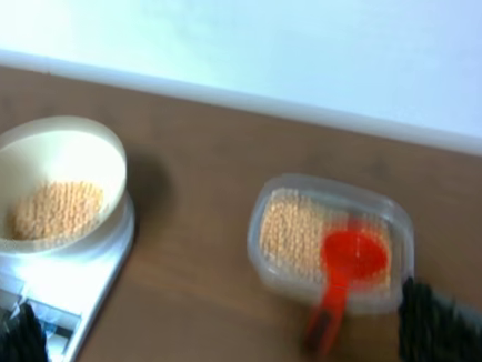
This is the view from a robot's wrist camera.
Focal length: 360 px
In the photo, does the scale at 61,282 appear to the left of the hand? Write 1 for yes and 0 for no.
1
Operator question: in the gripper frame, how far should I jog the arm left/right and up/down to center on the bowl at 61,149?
left 17.7 cm, down 5.4 cm
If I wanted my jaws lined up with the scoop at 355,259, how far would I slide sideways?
right 14.6 cm
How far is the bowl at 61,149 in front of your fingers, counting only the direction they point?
34.2 cm
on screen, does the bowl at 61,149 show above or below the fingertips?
above
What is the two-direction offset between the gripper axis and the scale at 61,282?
left 15.7 cm, down 17.0 cm
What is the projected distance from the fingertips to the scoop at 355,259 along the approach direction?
22.9 cm
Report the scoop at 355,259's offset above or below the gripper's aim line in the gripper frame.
down 13.2 cm
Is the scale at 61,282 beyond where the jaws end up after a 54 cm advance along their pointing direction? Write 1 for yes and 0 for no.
0
